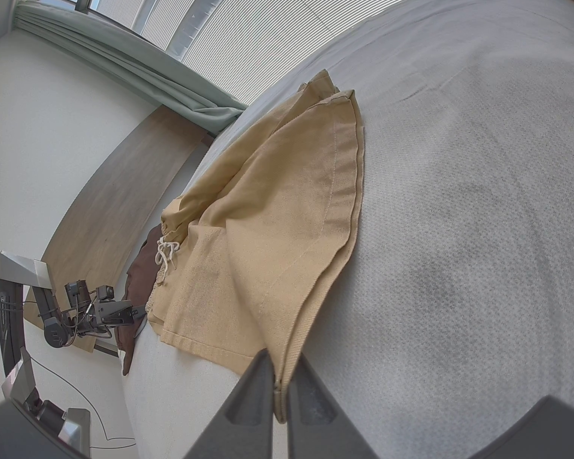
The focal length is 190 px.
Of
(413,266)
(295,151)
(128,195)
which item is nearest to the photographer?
(413,266)

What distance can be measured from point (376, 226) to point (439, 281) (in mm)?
43

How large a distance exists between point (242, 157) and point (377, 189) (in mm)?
164

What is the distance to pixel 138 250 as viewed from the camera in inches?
32.13

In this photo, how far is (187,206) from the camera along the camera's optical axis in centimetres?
29.0

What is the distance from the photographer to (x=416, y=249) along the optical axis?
78mm

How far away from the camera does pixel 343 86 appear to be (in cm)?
23.3

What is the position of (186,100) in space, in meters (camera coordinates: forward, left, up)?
(1.010, 0.608, 0.811)

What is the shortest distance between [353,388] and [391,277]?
0.051 m

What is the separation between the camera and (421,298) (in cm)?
6.6

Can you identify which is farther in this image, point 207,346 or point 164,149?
point 164,149

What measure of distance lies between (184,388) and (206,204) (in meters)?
0.241

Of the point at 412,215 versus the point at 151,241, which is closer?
the point at 412,215

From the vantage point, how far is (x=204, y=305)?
157 mm

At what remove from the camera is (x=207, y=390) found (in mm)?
120

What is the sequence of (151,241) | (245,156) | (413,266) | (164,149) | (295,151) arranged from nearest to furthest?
1. (413,266)
2. (295,151)
3. (245,156)
4. (151,241)
5. (164,149)

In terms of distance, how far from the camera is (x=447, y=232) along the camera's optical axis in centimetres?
7.0

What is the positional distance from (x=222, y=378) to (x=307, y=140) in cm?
20.6

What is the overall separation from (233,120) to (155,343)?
4.152 feet

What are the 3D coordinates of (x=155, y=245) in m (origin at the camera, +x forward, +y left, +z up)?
(0.477, 0.367, -0.038)

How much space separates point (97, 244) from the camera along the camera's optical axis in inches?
26.76

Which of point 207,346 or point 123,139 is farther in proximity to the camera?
point 123,139

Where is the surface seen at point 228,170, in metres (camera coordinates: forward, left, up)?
(0.236, 0.073, 0.075)
